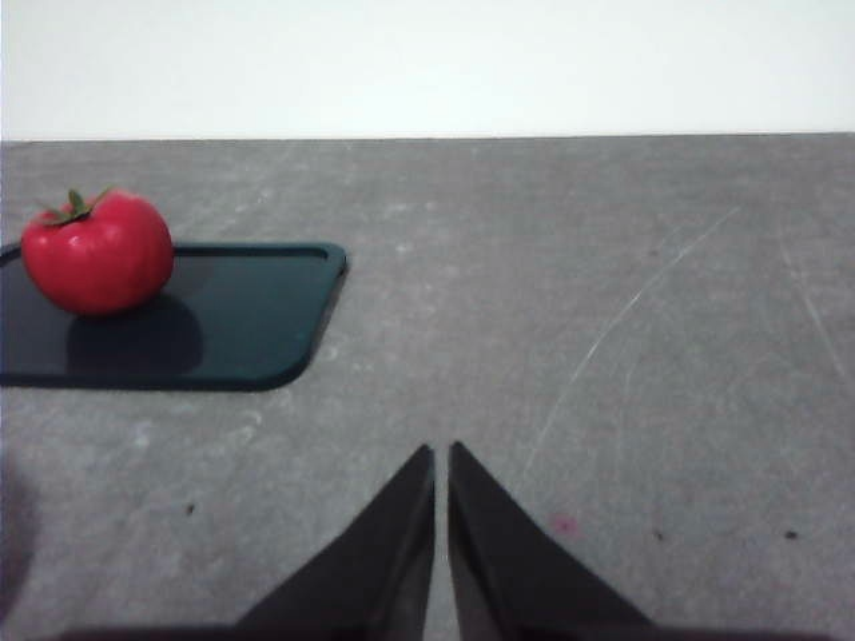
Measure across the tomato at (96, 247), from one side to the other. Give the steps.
True size ≈ 7.2 cm
Edges: (95, 197), (99, 314)
Size in the image = sqrt((99 - 95)^2 + (314 - 197)^2) = 117 px
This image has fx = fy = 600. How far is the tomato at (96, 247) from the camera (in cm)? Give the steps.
Distance = focal length * true size / size in the image = 600 * 7.2 / 117 = 36.9 cm
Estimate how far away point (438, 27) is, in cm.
62.6
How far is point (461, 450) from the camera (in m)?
0.12
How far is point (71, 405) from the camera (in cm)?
31.8
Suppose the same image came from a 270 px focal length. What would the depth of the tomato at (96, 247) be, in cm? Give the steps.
Distance = focal length * true size / size in the image = 270 * 7.2 / 117 = 16.6 cm
